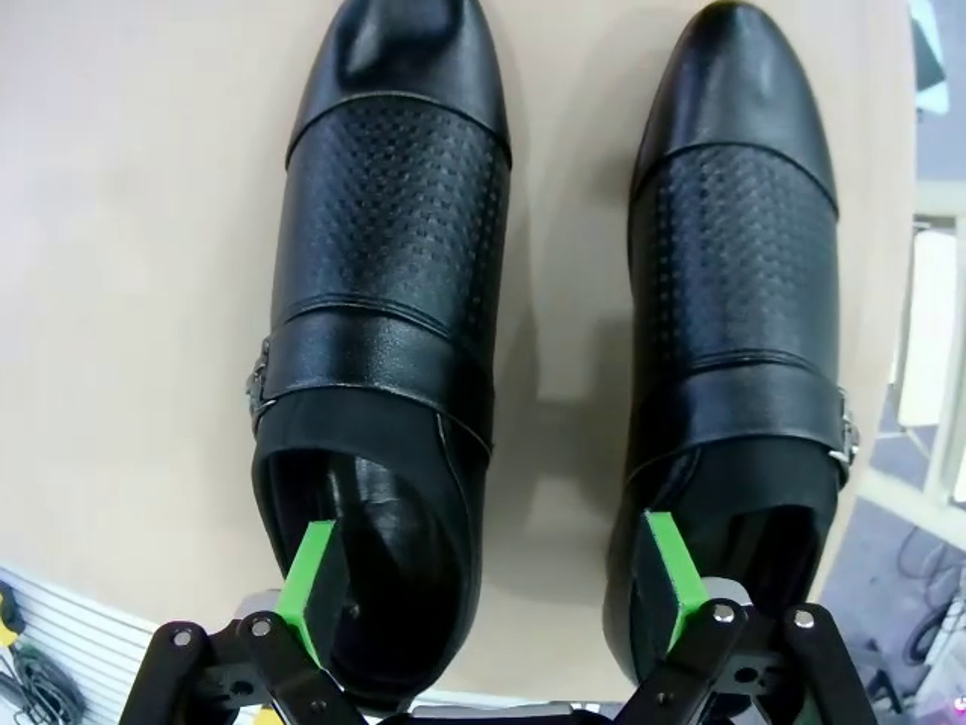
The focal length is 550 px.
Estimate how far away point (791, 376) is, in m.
0.14
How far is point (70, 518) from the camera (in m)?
0.28
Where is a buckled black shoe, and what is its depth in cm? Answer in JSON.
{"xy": [370, 391], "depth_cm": 13.9}
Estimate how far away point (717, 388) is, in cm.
14.4
